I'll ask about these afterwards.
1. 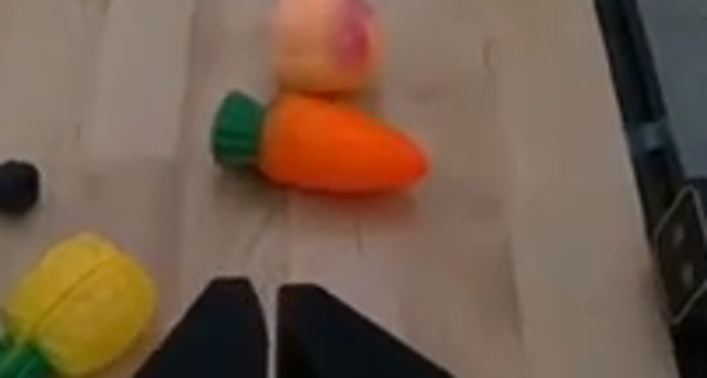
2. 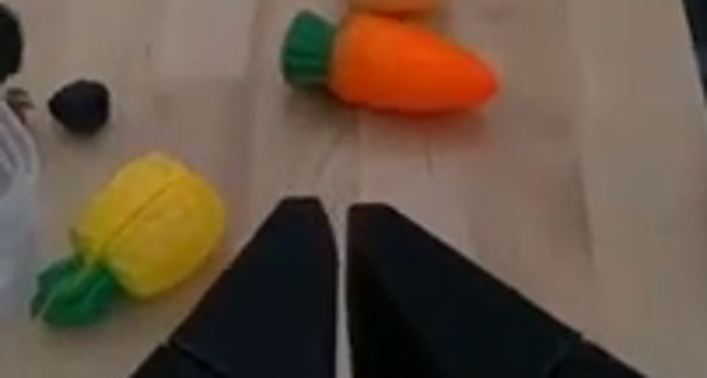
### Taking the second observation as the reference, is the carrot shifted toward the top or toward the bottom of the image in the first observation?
toward the bottom

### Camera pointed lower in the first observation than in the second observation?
no

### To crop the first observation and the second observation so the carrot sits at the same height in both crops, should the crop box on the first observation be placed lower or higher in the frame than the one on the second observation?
lower

